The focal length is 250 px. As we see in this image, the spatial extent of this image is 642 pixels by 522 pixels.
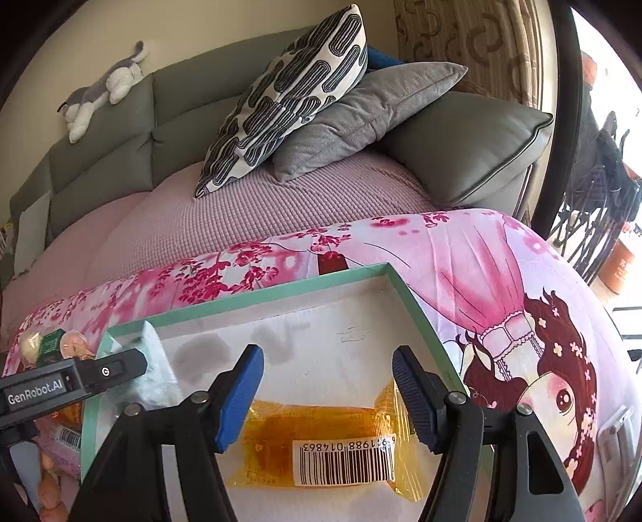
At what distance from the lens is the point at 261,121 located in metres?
0.315

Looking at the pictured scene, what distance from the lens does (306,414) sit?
0.109m

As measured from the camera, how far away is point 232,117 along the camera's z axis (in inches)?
13.61

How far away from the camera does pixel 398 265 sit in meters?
0.237

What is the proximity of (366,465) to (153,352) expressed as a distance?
6.38 inches

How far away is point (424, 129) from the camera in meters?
0.347

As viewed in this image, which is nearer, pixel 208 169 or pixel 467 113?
pixel 467 113

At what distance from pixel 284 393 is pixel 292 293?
8.1cm

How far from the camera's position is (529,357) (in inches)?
5.78

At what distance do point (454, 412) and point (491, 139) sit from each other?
407 millimetres

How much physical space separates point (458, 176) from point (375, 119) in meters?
0.169

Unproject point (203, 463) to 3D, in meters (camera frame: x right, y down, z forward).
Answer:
(-0.031, 0.046, 0.045)

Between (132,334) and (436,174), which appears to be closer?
(132,334)

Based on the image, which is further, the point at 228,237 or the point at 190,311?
the point at 228,237

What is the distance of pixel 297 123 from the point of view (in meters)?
0.329

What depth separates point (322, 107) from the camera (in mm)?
327

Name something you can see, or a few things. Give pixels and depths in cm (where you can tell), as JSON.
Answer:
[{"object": "barcode", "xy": [321, 446], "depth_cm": 9.7}, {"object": "tray", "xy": [281, 293], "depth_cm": 20.0}, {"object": "plush toy", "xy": [104, 88]}]

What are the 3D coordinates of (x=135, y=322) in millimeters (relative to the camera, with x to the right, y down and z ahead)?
(-182, 37, 183)
